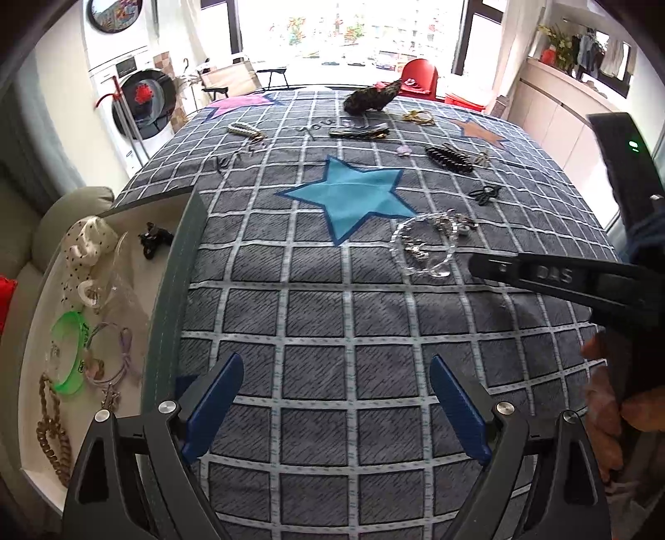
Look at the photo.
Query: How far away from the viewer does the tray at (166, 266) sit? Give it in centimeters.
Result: Around 14.0 centimeters.
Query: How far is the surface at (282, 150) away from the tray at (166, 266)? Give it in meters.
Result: approx 0.207 meters
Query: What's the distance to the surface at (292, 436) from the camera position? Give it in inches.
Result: About 4.9 inches.
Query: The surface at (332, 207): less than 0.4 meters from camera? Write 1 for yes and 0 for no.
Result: 1
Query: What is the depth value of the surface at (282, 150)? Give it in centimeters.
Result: 27.5 centimeters from the camera.
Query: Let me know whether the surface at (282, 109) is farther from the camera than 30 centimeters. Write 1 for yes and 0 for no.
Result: 1
